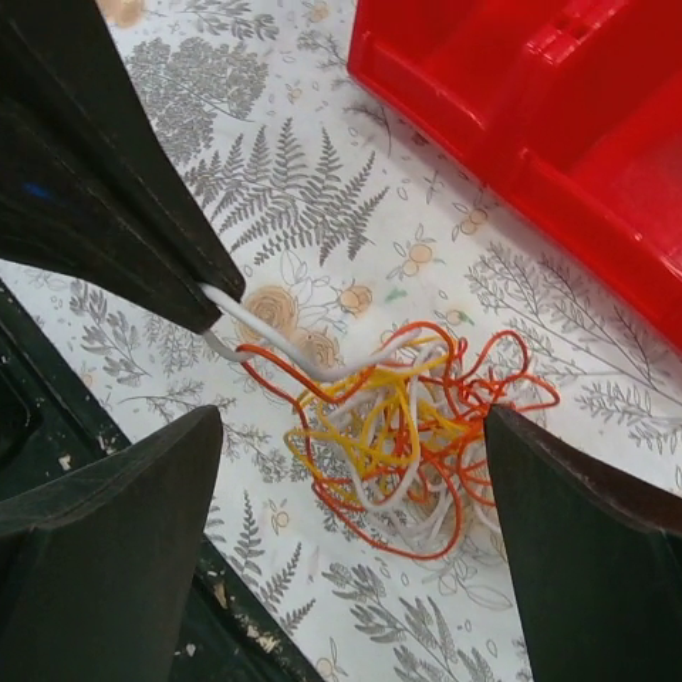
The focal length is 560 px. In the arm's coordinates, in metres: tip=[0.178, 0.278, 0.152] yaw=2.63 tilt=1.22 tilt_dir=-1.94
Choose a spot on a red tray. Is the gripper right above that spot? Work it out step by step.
Red tray: pixel (642, 127)
Going straight down, the gripper lands at: (456, 471)
Offset right in the image ~ 0.106 m
Offset up in the image ~ 0.166 m
Image right, in the arm's axes = (cos(yaw), sin(yaw)) = (cos(2.63), sin(2.63)) = (-0.872, 0.490)
Image up, in the arm's axes = (-sin(yaw), cos(yaw)) = (-0.490, -0.872)
Move = offset right * image right + offset up * image up = 0.106 * (-0.872, 0.490) + 0.166 * (-0.490, -0.872) = (-0.174, -0.093) m
Goal = tip + move = (0.178, 0.278) + (-0.174, -0.093) = (0.004, 0.185) m
Length of the move = sqrt((-0.174)**2 + (-0.093)**2) = 0.197 m
Lined up (within 0.02 m)? 0.197 >= 0.02, so no
